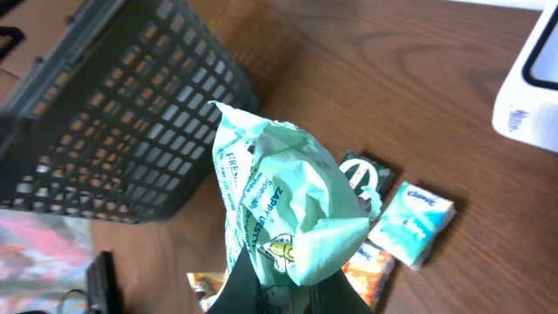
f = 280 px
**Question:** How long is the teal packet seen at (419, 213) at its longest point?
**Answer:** ~2.8 inches

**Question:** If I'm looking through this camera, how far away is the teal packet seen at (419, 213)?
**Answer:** ~10.9 inches

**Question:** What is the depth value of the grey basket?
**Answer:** ~15.2 inches

